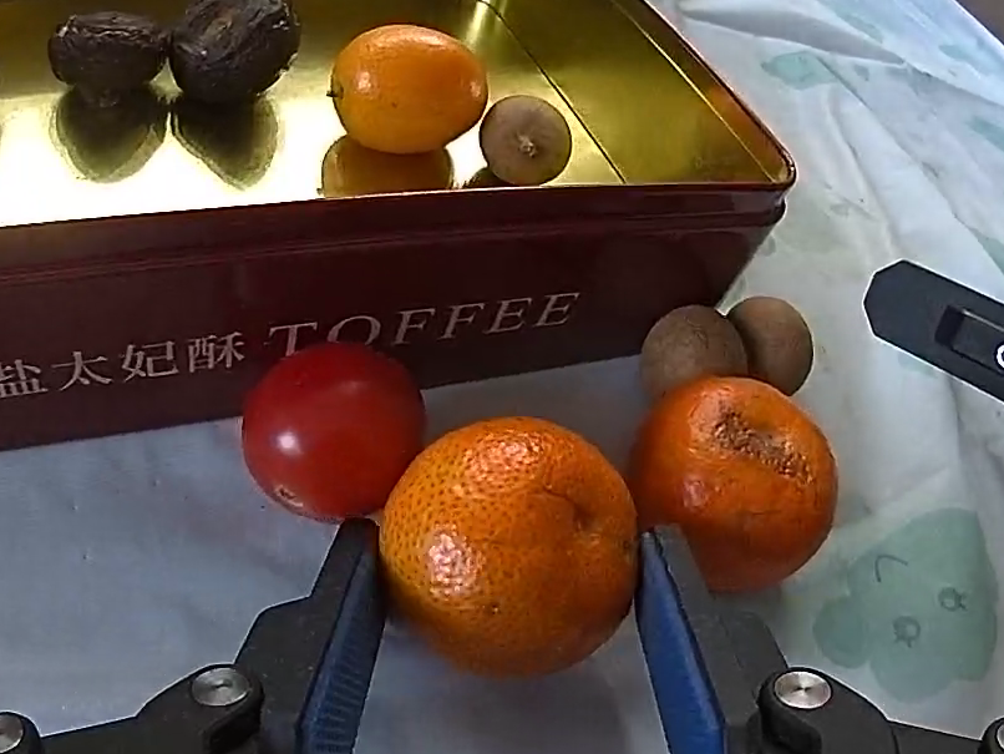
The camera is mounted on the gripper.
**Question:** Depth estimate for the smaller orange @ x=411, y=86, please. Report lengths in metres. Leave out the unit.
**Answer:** 0.185

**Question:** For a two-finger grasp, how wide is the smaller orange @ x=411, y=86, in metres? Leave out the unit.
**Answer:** 0.041

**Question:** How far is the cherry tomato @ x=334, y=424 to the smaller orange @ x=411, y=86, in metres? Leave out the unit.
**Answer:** 0.103

